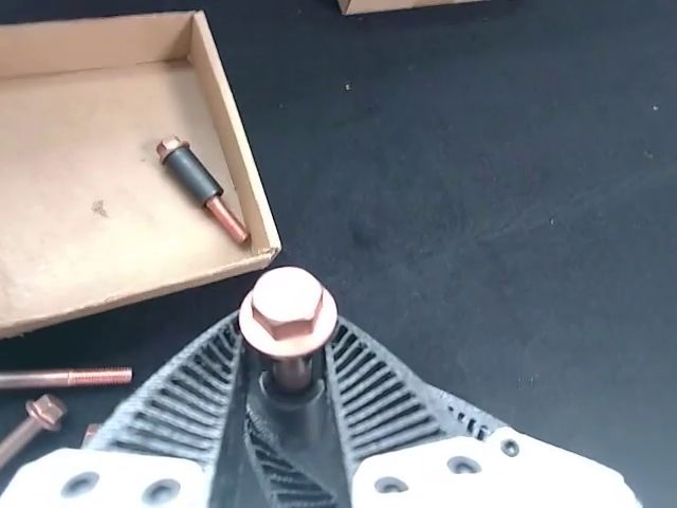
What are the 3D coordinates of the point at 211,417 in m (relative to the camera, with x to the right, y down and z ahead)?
(-0.023, 0.033, 0.093)

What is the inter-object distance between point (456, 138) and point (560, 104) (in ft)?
0.343

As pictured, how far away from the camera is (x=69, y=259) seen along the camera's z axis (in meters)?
0.247

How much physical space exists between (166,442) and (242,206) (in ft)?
0.646

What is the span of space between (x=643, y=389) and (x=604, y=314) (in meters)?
0.056

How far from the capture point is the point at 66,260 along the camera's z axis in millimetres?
246

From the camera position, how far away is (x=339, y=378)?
0.107 metres

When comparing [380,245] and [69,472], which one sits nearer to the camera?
[69,472]

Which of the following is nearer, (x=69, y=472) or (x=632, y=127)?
(x=69, y=472)

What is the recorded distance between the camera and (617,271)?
351 mm

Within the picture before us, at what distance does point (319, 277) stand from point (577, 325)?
7.19 inches

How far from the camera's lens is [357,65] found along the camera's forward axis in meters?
0.340

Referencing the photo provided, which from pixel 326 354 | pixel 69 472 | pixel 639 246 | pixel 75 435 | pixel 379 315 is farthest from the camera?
pixel 639 246

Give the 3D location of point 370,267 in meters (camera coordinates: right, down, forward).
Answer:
(0.026, 0.012, 0.300)

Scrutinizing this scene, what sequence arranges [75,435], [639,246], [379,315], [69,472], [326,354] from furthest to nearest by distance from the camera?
[639,246]
[379,315]
[75,435]
[326,354]
[69,472]

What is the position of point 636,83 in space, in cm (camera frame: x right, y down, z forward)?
(26.4, -14.2, 41.5)

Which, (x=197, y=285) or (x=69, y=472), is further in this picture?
(x=197, y=285)

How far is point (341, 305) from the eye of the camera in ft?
0.946

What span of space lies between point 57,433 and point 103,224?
105mm

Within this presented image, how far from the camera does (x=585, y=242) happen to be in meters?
0.351

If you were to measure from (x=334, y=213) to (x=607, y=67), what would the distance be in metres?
0.288

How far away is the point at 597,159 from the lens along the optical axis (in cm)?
37.6

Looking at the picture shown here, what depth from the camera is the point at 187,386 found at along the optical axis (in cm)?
9.9
